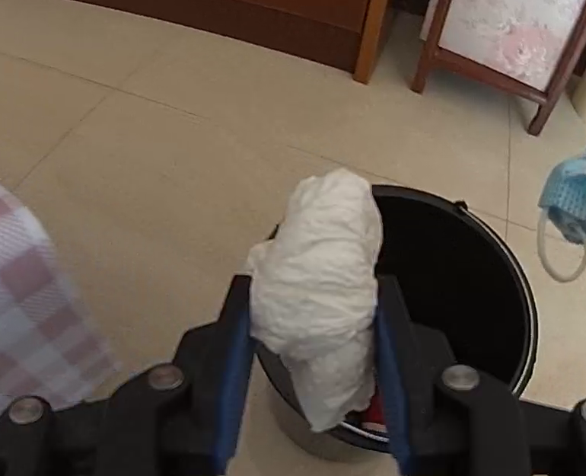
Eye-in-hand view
Distance, the surface at column 564, row 77 to the surface at column 7, row 117, in centimetres?
Answer: about 110.3 centimetres
Would you say the surface at column 7, row 117 sits under 40 centimetres away from the camera? Write 1 for yes and 0 for no.
Answer: 0
Between the surface at column 523, row 201 and the surface at column 318, row 13, what's the distance, in centimetres?
Answer: about 54.2 centimetres
Is the camera closer to the surface at column 523, row 201 than to the surface at column 258, row 473? Write 1 for yes and 0 for no.
Answer: 0
Length of the straight line joining the surface at column 398, row 368 and the surface at column 258, row 473, in centimetres?
Answer: about 47.7 centimetres
Between the surface at column 318, row 13 and the surface at column 398, row 368, which is further from where the shot was taken?
Answer: the surface at column 318, row 13
camera to the surface at column 564, row 77 distance pls
Report lengths in centimetres.
Answer: about 76.2 centimetres
